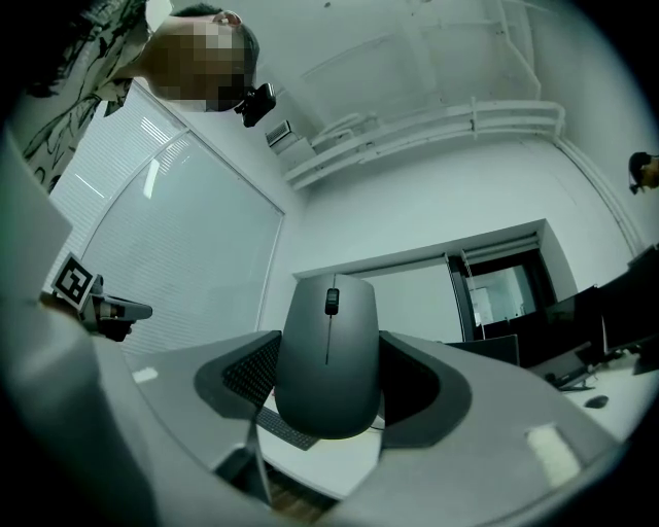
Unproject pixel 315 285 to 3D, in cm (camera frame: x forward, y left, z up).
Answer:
(9.2, 0.8, -1.5)

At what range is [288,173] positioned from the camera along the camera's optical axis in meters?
1.575

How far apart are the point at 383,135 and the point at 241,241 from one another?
1518 mm

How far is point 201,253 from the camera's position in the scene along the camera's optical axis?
829mm

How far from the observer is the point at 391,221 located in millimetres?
1174

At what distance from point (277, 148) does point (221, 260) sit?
1409mm

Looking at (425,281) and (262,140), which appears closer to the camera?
(425,281)

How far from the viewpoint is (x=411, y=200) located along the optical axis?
1.163 meters

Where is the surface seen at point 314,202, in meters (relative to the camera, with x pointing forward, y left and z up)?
(1.891, 0.184, 0.734)

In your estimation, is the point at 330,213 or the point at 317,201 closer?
the point at 330,213

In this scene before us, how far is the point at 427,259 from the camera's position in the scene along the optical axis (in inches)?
41.12

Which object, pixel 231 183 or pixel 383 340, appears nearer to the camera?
pixel 383 340

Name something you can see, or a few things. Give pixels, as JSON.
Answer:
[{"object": "grey mouse", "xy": [327, 355]}]

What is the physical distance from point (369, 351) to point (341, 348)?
0.052ft

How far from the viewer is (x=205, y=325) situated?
2.519 feet

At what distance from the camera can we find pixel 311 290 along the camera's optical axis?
91mm

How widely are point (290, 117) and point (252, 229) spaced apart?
63.49 inches

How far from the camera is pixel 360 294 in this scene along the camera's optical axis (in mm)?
92
